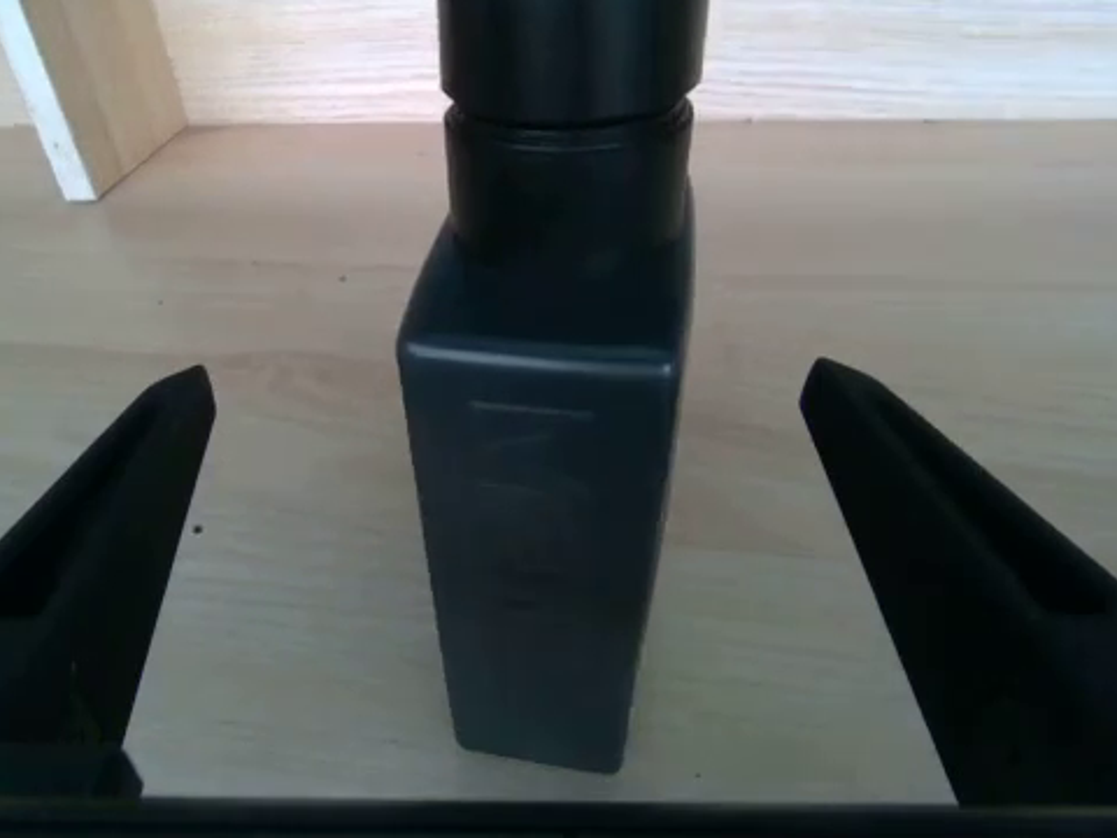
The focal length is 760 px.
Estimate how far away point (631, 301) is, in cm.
9.1
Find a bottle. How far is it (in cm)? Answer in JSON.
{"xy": [566, 503], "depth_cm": 10.1}
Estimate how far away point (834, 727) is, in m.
0.154
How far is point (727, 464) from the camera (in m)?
0.213
